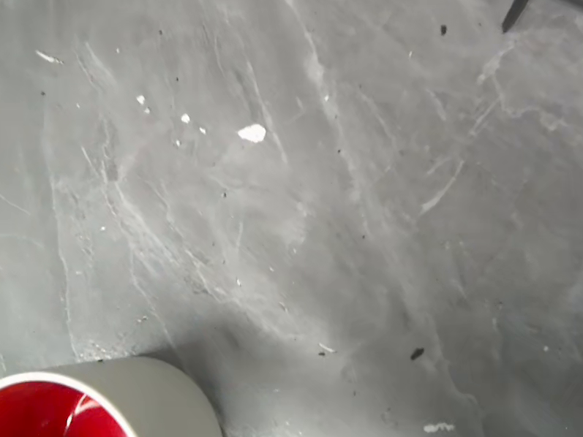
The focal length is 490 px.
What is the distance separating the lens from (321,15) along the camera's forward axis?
0.247 metres

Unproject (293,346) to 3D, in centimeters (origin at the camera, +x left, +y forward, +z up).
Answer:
(-0.1, 22.0, -5.4)

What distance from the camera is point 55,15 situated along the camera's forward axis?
0.269m

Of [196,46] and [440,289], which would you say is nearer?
[440,289]

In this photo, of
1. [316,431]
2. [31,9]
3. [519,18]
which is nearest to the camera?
[316,431]

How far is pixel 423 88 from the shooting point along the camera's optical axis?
0.234 m

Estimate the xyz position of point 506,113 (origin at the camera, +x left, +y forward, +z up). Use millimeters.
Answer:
(-92, 227, 42)

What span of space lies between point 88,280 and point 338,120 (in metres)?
0.143

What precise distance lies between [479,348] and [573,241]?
0.183 ft

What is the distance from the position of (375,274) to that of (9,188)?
0.196 m

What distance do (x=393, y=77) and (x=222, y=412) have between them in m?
0.165

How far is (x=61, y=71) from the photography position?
0.860ft

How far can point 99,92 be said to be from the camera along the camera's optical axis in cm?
25.6

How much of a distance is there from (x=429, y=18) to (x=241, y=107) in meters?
0.094

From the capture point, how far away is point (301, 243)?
228 millimetres

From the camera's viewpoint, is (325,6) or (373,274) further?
(325,6)

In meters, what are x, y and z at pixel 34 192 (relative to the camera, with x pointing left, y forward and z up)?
(0.137, 0.251, 0.013)

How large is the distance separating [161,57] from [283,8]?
6.6cm

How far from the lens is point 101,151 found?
250 millimetres

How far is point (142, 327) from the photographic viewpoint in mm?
231

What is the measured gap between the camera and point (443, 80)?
0.234 meters

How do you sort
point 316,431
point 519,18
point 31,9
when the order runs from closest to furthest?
point 316,431
point 519,18
point 31,9

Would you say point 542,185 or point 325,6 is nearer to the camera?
point 542,185
